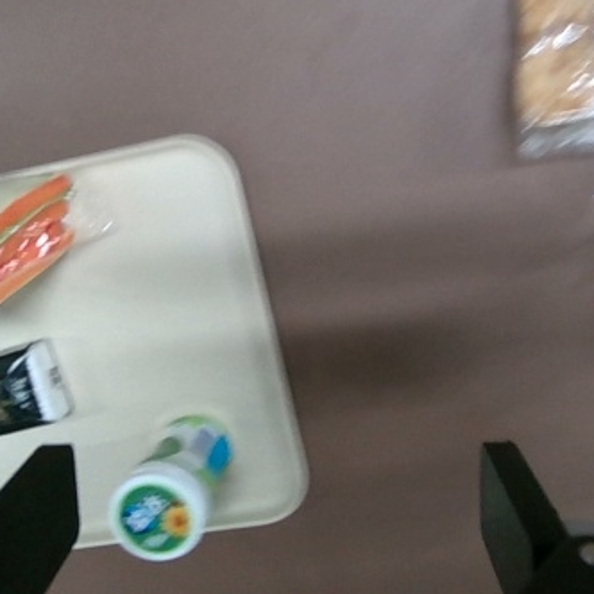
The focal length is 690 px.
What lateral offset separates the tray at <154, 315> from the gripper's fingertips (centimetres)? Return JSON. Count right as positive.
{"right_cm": -10.8}
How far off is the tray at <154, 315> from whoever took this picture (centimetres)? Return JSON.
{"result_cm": 46.2}
